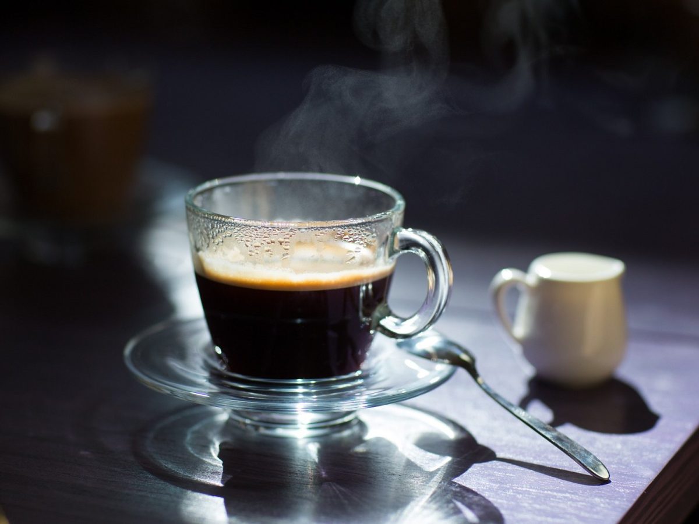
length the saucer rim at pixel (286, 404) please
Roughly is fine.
Roughly 5 inches at its longest.
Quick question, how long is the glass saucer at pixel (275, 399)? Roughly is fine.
It's 5 inches long.
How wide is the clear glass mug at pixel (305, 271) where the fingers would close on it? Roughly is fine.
roughly 4 inches
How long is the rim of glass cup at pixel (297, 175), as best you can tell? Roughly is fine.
I'd guess 4 inches.
